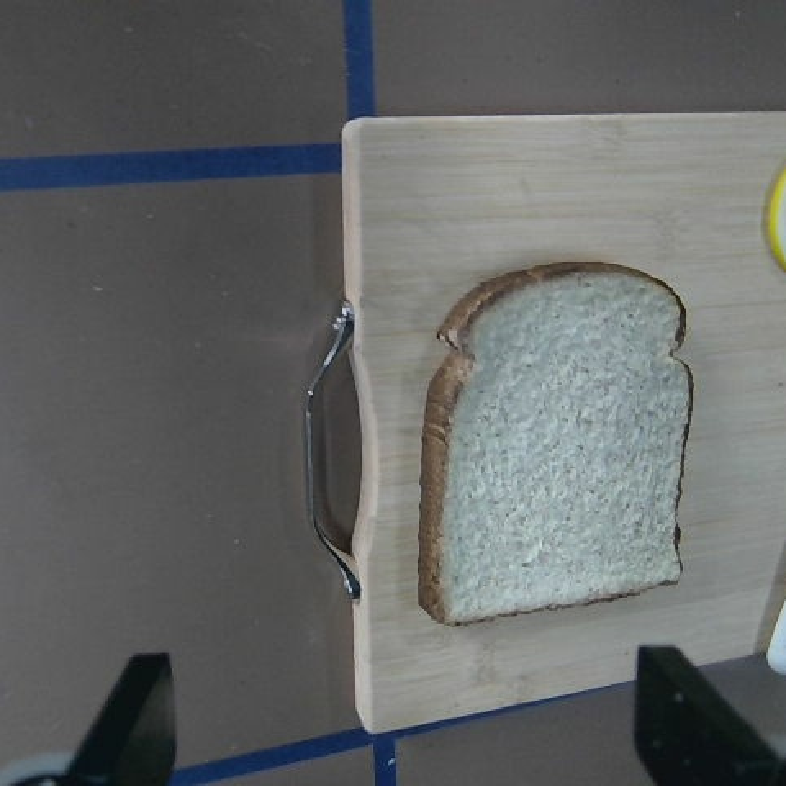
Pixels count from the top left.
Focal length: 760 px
To aim the arm at the bread, jog it 67 mm to the right and 31 mm up.
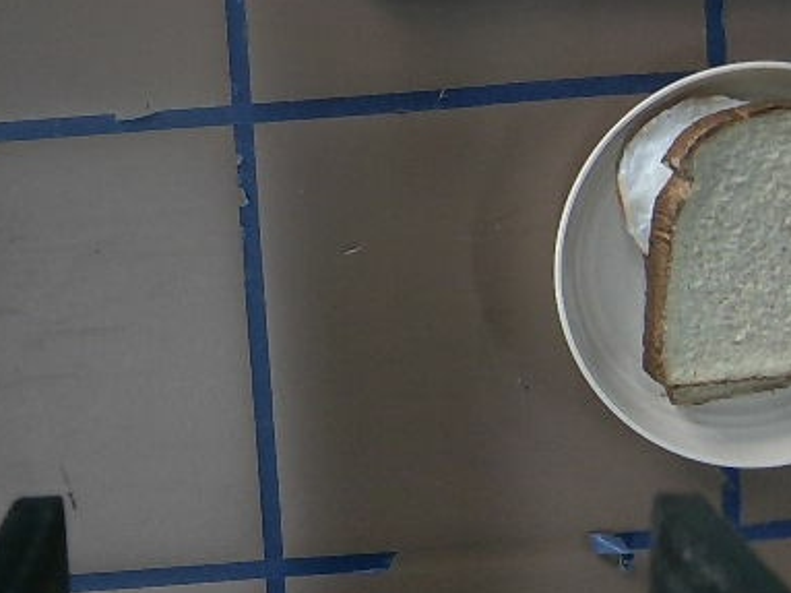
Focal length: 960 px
To aim the arm at the bread at (763,215), jog it 210 mm to the right and 8 mm up.
